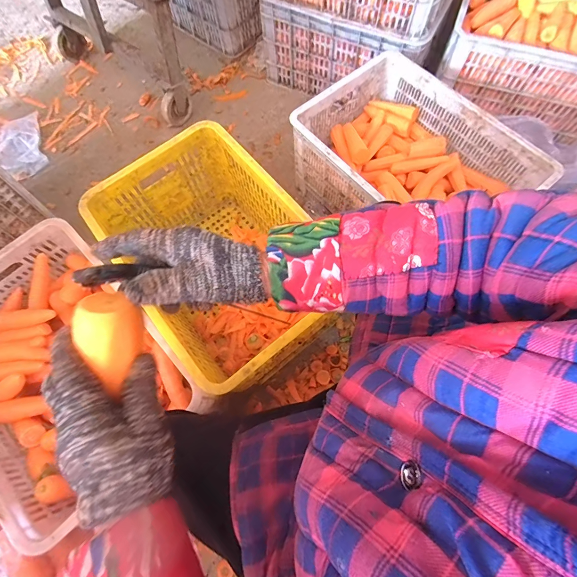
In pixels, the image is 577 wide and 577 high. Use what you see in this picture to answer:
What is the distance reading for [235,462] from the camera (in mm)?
393

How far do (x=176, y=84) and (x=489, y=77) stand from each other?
90.6 cm

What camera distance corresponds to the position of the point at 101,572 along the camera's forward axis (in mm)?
200

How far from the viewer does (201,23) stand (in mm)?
1208

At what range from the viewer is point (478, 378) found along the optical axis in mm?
184

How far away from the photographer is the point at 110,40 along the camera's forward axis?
40.69 inches

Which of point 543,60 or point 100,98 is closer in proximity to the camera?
point 543,60

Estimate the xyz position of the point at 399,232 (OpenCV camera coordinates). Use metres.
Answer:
(0.091, -0.046, 0.270)

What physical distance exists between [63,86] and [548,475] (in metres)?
1.69

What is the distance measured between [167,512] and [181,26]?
5.339 ft

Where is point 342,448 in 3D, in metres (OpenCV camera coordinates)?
(0.038, 0.112, 0.230)

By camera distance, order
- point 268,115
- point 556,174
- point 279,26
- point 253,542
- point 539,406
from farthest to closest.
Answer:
1. point 268,115
2. point 279,26
3. point 556,174
4. point 253,542
5. point 539,406

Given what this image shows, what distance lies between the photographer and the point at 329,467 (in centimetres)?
22.6

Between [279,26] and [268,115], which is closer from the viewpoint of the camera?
[279,26]

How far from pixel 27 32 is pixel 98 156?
772mm

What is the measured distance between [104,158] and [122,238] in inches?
42.09

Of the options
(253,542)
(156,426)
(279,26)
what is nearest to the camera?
(156,426)

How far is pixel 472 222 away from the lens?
0.26 metres

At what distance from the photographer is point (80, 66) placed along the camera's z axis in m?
1.26

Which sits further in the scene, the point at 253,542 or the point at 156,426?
the point at 253,542

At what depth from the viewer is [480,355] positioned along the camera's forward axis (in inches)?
7.50

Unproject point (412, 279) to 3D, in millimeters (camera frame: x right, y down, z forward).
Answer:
(106, -8, 279)

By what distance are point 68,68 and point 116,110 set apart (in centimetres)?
32.6
